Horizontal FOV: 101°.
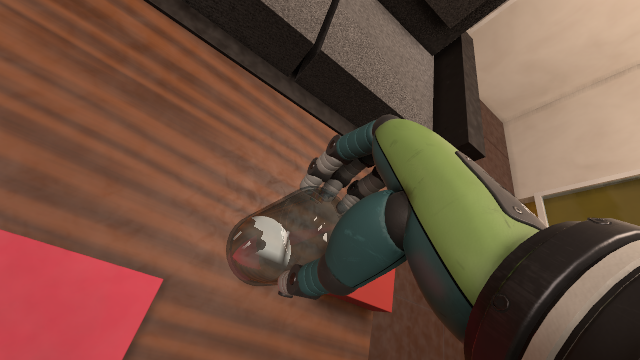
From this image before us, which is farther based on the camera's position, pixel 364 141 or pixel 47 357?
pixel 47 357

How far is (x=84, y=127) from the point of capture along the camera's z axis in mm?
425

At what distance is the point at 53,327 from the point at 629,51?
3.703 m

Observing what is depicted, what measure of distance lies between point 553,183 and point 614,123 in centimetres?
64.6

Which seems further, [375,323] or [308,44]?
[375,323]

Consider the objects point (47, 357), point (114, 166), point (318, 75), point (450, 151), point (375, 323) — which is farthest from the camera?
point (375, 323)

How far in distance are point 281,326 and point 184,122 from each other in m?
0.431

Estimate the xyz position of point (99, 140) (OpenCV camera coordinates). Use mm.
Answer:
(-355, -64, 431)

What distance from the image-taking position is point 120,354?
35.8 centimetres

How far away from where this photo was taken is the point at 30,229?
0.356m

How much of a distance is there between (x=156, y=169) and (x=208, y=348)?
30.8 cm

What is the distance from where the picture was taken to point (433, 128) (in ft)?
4.340

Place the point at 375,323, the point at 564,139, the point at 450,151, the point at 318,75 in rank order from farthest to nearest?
the point at 564,139, the point at 375,323, the point at 318,75, the point at 450,151

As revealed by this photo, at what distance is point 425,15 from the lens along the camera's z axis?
1385mm

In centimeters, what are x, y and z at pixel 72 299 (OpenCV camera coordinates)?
(-32.3, 15.6, 34.9)

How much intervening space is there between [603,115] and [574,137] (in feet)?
0.836

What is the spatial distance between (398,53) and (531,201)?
221.0 cm

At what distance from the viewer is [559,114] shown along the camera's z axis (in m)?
2.636

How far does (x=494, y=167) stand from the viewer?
2554mm

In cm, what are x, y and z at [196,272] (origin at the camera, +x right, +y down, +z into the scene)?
(-20.8, 15.6, 45.0)

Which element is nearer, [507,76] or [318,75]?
[318,75]

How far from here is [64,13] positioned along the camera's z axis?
1.508 feet

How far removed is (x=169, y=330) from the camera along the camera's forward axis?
1.330 feet
